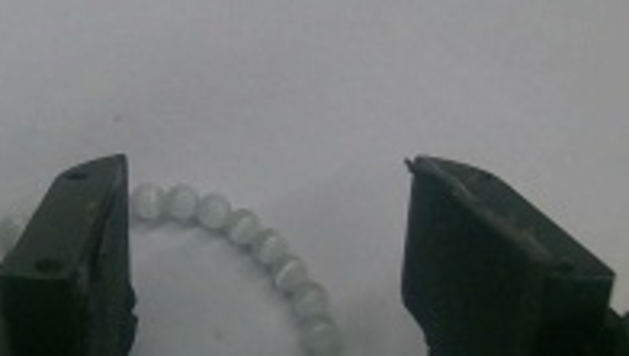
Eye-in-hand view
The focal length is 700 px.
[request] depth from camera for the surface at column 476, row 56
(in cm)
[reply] 16.0 centimeters
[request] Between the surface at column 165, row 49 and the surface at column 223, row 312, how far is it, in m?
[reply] 0.060 meters
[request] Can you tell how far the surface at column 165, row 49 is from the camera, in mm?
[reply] 145 millimeters
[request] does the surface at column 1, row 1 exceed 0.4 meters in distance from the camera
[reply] no
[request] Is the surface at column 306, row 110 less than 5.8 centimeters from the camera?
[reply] no
